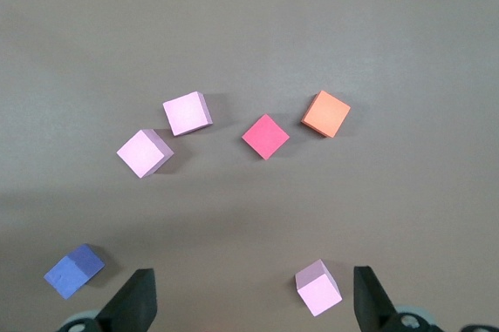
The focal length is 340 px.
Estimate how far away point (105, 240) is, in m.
0.654
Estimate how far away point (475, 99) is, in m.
0.645
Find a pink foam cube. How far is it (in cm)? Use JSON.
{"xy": [317, 287], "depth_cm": 61.2}
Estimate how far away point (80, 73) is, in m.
0.628
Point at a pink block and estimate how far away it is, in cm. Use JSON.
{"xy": [145, 152], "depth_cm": 57.8}
